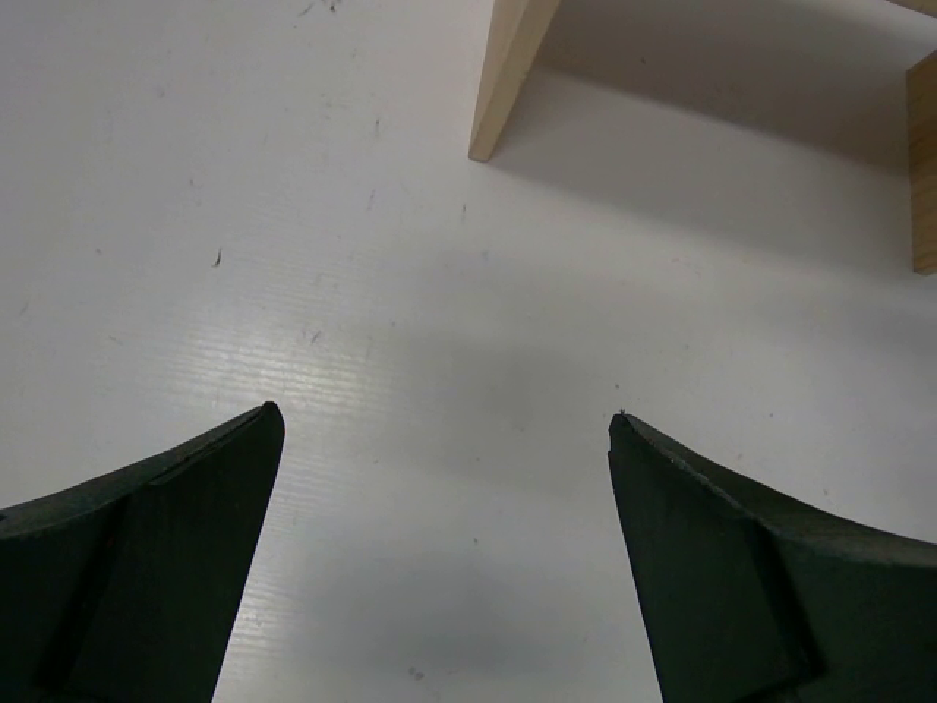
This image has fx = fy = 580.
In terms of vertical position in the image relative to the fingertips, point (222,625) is further down.
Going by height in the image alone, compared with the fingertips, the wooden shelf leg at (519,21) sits higher.
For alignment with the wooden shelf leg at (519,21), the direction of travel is right.
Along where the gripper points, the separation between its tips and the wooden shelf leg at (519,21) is 23.1 cm.
